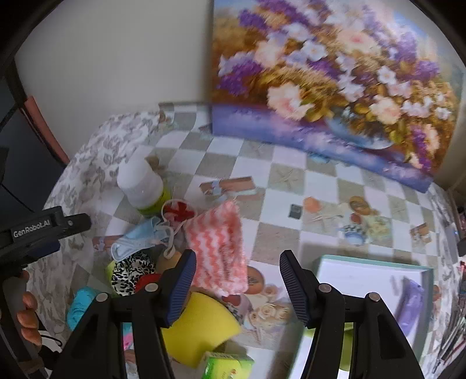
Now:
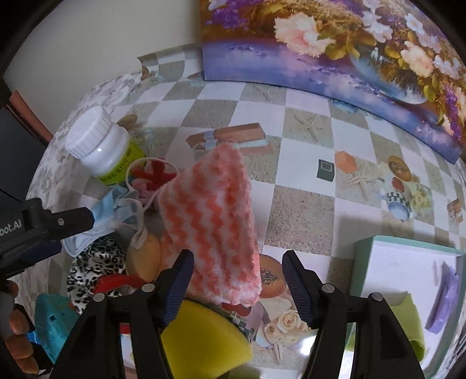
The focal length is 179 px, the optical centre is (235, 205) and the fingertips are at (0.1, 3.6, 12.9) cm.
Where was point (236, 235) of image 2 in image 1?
[233, 251]
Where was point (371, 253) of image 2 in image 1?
[320, 268]
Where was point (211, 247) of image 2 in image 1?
[217, 258]
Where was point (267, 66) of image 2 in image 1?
[261, 127]
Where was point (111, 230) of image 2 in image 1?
[152, 245]
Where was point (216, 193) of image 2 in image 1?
[222, 227]
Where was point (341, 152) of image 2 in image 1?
[309, 197]
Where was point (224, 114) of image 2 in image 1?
[227, 167]
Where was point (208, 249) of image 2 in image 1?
[215, 260]
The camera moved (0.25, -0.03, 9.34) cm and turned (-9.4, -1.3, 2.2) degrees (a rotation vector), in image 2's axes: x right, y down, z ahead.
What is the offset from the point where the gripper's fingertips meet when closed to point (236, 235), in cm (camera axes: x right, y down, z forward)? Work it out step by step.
Match in image 1: (233, 251)
Lens distortion: too large to triangulate
Estimated depth ≈ 11.2 cm
Right of the camera = (x - centre x) × depth / focal length = (236 - 235) × 11.2 / 179 = 0.1 cm
Down from the camera = (y - centre y) × depth / focal length = (235 - 205) × 11.2 / 179 = 1.9 cm
Offset = (right, down, depth) - fingertips = (0.1, 1.9, 11.2) - (0.1, 3.6, 12.9) = (0.0, -1.7, -1.7) cm
Between the fingers? no
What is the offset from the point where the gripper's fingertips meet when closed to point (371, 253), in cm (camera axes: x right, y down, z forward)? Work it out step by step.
Match in image 1: (320, 268)
Lens distortion: too large to triangulate
Estimated depth ≈ 11.2 cm
Right of the camera ≈ 11.1 cm
Down from the camera ≈ 3.9 cm
Offset = (right, down, depth) - fingertips = (11.1, 3.9, 11.2) - (0.1, 3.6, 12.9) = (11.0, 0.3, -1.7) cm
Between the fingers? no
